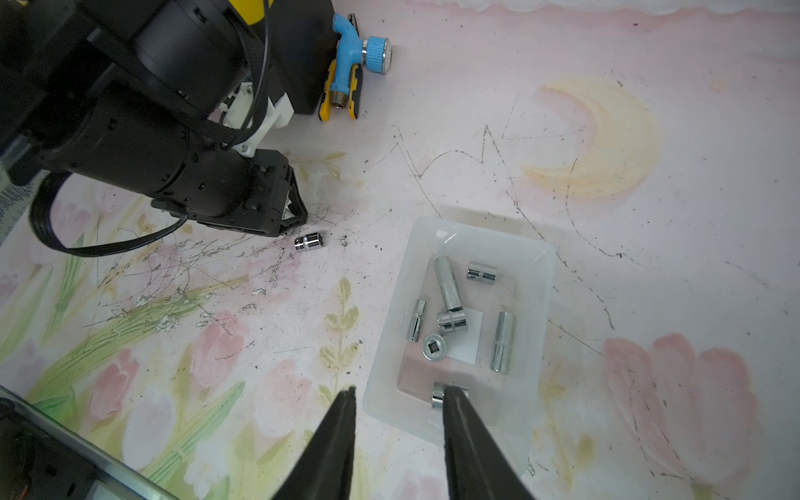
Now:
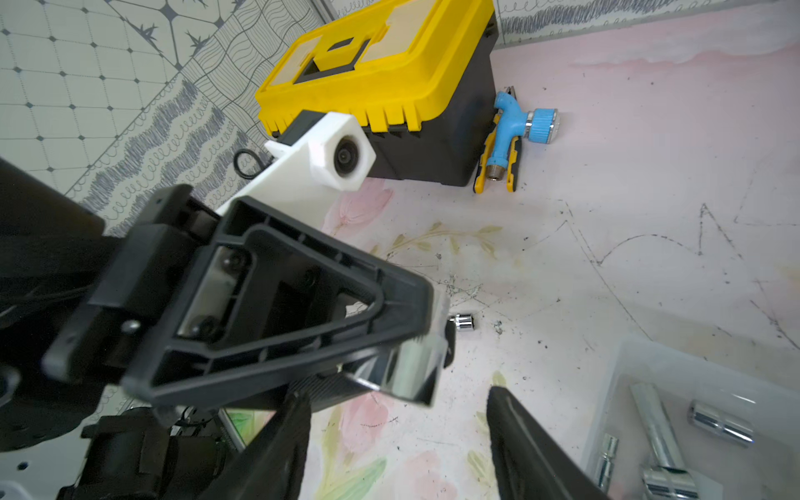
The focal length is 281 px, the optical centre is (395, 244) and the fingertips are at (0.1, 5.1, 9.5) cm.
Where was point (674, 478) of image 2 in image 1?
[454, 315]
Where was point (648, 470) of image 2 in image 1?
[441, 314]
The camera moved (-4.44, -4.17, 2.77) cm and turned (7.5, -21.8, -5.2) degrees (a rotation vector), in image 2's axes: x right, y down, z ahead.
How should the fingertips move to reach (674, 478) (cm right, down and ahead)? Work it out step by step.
Same point in image 1: (454, 315)
Lens distortion: small
With the camera's turn undone = (454, 315) rotated by (-7.5, 21.8, 5.2) degrees = (578, 385)
Shift in x = 578 − 674 = -96 px
Pixels from centre = 578 − 395 = 183 px
Depth = (focal length × move right − pixels from centre × move ahead) ÷ shift = (281 × (-4.44) − 183 × 2.77) ÷ (-96) = (-1247.64 − 506.91) ÷ (-96) = -1754.55 ÷ (-96) = 18.3 cm
Right of the camera ≈ 18.2 cm
Down from the camera ≈ 14.3 cm
Offset = (right, down, depth) − fingertips = (18.2, 14.3, 18.3) − (0.1, 5.1, 9.5) = (18.1, 9.2, 8.8) cm
Would the fingertips close on that exact spot? no
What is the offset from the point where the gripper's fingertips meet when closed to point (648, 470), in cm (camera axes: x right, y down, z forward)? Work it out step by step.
Same point in image 1: (441, 314)
Lens distortion: small, but non-square pixels can throw off triangulation
Estimated depth ≈ 19.4 cm
Right of the camera ≈ 17.5 cm
Down from the camera ≈ 14.6 cm
Offset = (right, down, depth) − fingertips = (17.5, 14.6, 19.4) − (0.1, 5.1, 9.5) = (17.4, 9.5, 9.9) cm
Would the fingertips close on that exact spot? no
